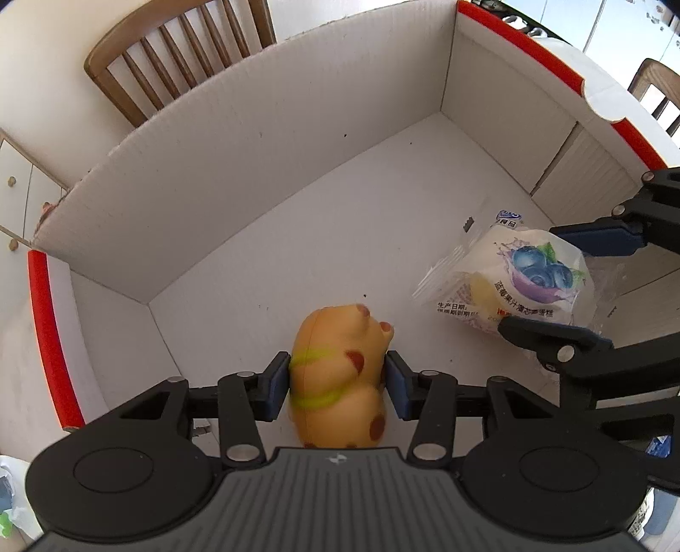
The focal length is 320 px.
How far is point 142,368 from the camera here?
0.473ft

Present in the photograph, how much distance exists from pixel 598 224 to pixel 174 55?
0.883 m

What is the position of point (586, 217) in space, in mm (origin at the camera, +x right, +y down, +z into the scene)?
(160, -42, 154)

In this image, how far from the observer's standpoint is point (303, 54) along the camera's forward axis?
0.402 feet

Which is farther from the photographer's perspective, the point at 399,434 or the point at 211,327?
the point at 211,327

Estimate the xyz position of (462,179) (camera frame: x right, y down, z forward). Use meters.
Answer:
(0.089, -0.073, 0.205)

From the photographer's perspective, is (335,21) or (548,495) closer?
(548,495)

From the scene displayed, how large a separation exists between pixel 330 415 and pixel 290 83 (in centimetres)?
15.2

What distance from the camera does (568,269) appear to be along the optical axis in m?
0.117

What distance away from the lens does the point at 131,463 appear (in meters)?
0.048

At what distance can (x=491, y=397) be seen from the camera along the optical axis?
0.260 feet

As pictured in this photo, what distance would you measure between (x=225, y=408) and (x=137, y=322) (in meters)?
0.134

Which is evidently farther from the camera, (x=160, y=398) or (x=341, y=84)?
(x=341, y=84)

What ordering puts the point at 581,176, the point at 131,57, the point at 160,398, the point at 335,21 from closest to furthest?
the point at 160,398, the point at 335,21, the point at 581,176, the point at 131,57

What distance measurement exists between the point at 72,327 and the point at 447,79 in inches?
10.79

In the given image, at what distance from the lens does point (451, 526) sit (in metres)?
0.038

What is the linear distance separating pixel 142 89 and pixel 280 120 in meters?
0.743

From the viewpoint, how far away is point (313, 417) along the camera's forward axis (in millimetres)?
117

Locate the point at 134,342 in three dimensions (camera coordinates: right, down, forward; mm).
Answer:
(-115, 35, 153)

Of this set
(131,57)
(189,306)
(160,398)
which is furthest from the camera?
(131,57)

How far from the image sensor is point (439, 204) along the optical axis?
0.201 meters

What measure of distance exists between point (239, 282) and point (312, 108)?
0.115 m

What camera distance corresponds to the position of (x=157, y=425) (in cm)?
6.3
